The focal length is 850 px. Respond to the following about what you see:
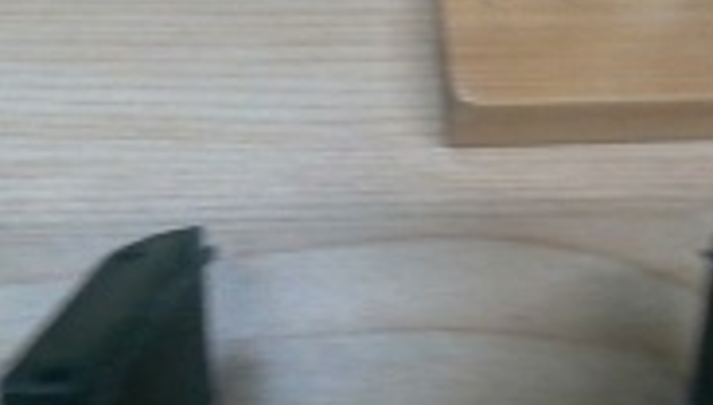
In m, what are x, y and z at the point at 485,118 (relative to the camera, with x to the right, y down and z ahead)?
(0.018, -0.012, 0.119)

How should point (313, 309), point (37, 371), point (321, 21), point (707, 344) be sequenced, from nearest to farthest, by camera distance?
point (37, 371), point (707, 344), point (313, 309), point (321, 21)

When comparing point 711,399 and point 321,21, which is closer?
point 711,399

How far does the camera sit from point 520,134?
12.1cm

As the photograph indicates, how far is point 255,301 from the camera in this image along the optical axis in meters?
0.110

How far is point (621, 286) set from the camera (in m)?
0.110

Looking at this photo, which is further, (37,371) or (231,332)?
(231,332)

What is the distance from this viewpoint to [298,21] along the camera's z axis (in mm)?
137

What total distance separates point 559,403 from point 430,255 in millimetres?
26

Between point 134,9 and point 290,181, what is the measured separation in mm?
42

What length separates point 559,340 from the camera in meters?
0.106

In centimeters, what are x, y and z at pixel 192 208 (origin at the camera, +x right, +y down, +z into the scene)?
(-2.3, 0.1, 11.8)

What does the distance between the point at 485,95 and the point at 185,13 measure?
0.170ft

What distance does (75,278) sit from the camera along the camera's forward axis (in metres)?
0.112

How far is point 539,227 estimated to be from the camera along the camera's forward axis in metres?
0.116

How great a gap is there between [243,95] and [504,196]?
0.137 feet

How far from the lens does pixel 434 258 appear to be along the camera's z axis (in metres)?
0.113

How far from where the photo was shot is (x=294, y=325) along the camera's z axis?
108 mm

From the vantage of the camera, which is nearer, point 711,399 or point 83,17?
point 711,399

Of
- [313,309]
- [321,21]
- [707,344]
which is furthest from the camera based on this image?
[321,21]

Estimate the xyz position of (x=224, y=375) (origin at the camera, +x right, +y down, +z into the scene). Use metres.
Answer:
(-0.016, 0.022, 0.104)

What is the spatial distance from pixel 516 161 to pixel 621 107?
1.6 cm

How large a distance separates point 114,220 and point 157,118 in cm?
1.8
